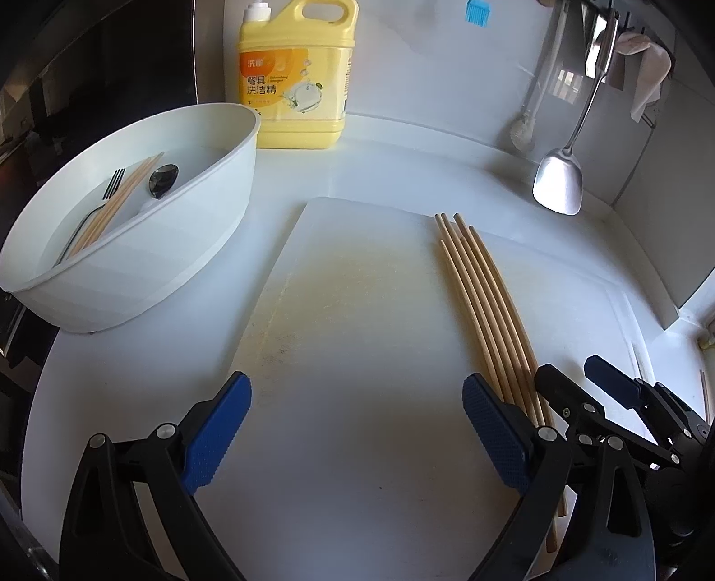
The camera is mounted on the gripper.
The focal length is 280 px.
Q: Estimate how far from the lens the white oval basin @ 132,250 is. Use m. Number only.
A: 0.107
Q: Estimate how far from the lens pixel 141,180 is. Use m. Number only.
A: 0.221
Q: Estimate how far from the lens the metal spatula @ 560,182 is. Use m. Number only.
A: 0.294
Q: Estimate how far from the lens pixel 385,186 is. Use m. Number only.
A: 0.283
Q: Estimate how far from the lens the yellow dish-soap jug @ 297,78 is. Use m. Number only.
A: 0.245
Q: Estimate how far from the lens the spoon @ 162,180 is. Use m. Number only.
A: 0.200
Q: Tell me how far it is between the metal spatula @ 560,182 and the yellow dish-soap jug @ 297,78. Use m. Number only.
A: 0.372
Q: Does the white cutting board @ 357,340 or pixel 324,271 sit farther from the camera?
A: pixel 324,271
